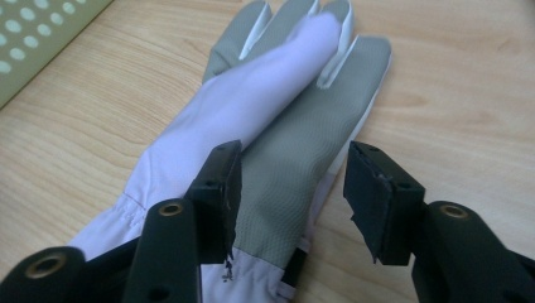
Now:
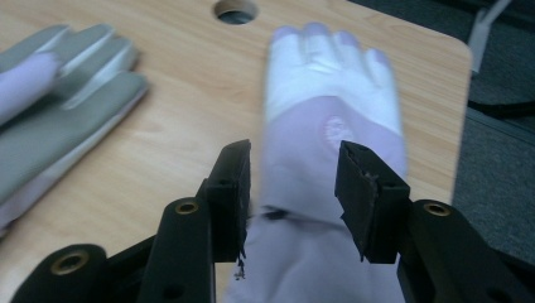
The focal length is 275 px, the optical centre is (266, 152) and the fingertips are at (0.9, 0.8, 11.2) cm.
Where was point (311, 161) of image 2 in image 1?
out of view
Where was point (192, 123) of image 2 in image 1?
[463, 88]
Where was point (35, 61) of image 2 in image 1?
[318, 24]
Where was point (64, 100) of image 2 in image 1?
[318, 77]
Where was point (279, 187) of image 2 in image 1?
out of view
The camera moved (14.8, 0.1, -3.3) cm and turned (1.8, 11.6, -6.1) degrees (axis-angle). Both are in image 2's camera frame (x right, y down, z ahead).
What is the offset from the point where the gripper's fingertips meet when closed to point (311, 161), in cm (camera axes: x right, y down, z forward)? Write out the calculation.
Match in image 1: out of view, so can't triangulate
Depth: about 16.9 cm
Right of the camera = (x - centre x) * depth / focal length = (311 - 266) * 16.9 / 275 = 2.8 cm
Down from the camera = (y - centre y) * depth / focal length = (161 - 152) * 16.9 / 275 = 0.6 cm
Offset = (right, down, depth) - fingertips = (2.8, 0.6, 16.9) - (0.9, 0.8, 11.2) = (1.9, -0.2, 5.7) cm
Between the fingers? no
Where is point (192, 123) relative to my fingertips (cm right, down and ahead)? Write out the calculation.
Match in image 1: (463, 88)
Lens distortion: small
Corrected for the turn = (463, 88) rotated by (-1.8, -11.6, 6.1) degrees = (392, 120)
Parallax in x = 392 - 192 = 200 px
Pixels from centre = 392 - 266 = 126 px
Depth = (focal length * move right - pixels from centre * move ahead) / parallax = (275 * 14.8 - 126 * (-3.3)) / 200 = (4070 - (-415.8)) / 200 = 4485.8 / 200 = 22.4 cm
Right of the camera = (x - centre x) * depth / focal length = (192 - 266) * 22.4 / 275 = -6.0 cm
Down from the camera = (y - centre y) * depth / focal length = (123 - 152) * 22.4 / 275 = -2.4 cm
Offset = (right, down, depth) - fingertips = (-6.0, -2.4, 22.4) - (0.9, 0.8, 11.2) = (-6.9, -3.2, 11.2) cm
Between the fingers? no
